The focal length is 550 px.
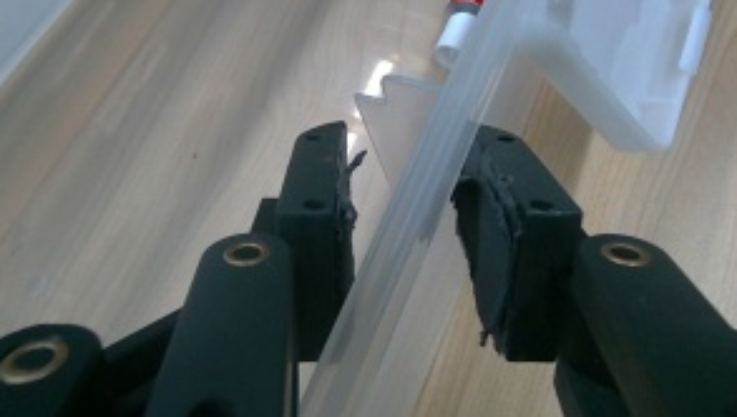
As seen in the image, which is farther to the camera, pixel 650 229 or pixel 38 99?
pixel 38 99

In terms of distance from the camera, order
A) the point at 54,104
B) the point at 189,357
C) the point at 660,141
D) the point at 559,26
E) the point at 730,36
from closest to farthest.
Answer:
the point at 189,357
the point at 559,26
the point at 660,141
the point at 730,36
the point at 54,104

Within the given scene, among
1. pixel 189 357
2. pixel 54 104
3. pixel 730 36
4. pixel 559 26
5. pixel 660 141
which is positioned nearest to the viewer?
pixel 189 357

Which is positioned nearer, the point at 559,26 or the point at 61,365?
the point at 61,365

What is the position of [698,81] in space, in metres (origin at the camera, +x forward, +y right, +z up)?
(0.186, 0.114, 0.044)

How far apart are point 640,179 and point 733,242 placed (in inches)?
1.25

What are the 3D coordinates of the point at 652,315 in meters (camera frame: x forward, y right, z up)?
(0.061, 0.032, -0.012)

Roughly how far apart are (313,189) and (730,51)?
0.588 feet

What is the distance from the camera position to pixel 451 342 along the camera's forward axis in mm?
169

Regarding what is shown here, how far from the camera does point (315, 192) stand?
0.083m

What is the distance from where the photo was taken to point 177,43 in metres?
0.243

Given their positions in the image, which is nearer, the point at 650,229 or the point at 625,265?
the point at 625,265

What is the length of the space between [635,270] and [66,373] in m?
0.066

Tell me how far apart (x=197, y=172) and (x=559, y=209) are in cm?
16.7

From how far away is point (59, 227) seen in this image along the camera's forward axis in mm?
216

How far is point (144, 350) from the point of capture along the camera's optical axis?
0.066 meters

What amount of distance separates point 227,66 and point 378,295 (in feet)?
0.588

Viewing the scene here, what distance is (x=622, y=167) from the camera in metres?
0.180

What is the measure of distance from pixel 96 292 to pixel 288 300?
163mm

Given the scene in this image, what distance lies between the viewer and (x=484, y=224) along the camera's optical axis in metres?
0.089

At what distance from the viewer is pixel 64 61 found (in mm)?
254

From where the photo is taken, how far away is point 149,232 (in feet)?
0.678

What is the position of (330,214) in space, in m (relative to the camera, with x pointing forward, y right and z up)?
(0.078, -0.005, -0.001)
